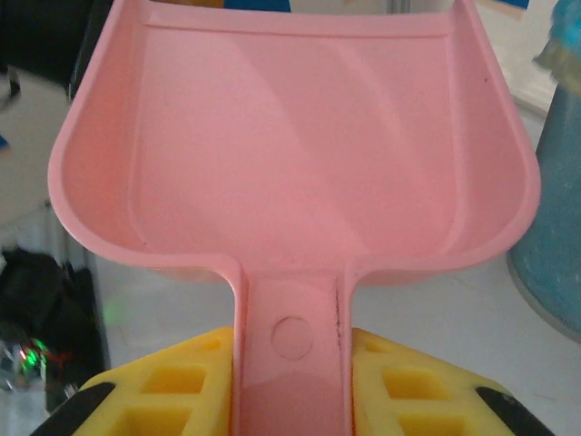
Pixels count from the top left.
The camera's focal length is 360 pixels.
(1) From where this photo was taken, how far away is the spot at pixel column 160, row 217? Round it.
Solution: Depth: 12cm.
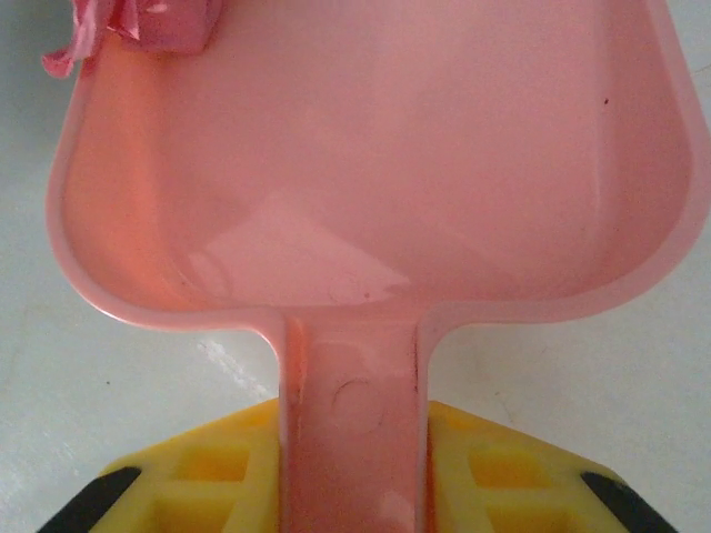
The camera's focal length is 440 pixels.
(2) From where this photo was taken, how far away is the dustpan seen at column 378, row 167? Round it.
Solution: Depth: 12cm.
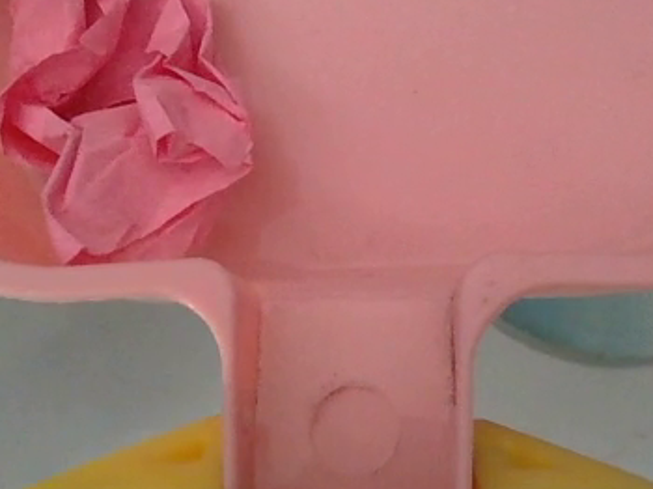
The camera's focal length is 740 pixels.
(3) From where this photo was taken, how far away is the pink dustpan seen at column 500, row 25? Round it.
Solution: Depth: 12cm.
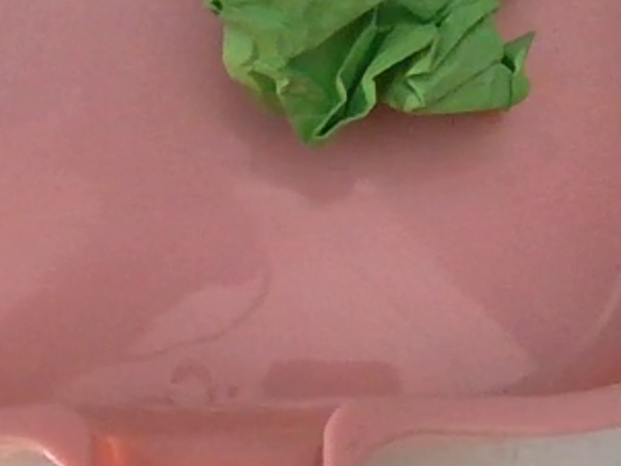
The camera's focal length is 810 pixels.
(4) From where this photo was taken, how far away is the spot at pixel column 551, row 306? Round it.
Solution: Depth: 12cm.
